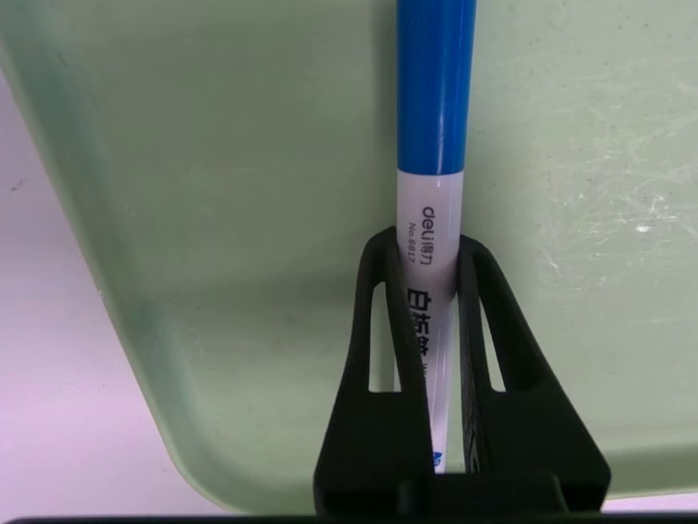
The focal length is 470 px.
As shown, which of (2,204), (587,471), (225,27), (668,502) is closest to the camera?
(587,471)

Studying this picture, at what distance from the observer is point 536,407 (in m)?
0.097

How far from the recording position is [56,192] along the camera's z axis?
0.407 feet

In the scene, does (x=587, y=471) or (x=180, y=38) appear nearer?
(x=587, y=471)

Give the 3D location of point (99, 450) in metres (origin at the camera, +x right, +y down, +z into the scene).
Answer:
(-0.084, 0.063, 0.164)

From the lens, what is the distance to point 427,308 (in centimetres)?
14.2

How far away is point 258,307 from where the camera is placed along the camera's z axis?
0.133m

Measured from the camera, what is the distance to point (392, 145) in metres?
0.111

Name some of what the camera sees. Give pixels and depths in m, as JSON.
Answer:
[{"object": "marker", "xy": [431, 145], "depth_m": 0.123}]

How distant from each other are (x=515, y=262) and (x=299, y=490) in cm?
10.6

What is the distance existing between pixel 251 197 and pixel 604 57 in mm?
88

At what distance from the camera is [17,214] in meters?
0.130

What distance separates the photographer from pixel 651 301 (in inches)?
4.76

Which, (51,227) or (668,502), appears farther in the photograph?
(668,502)

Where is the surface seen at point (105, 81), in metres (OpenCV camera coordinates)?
(-0.055, -0.041, 0.111)

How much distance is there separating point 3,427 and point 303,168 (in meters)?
0.137

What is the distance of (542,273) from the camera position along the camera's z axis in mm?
121

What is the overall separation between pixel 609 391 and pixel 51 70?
169 millimetres
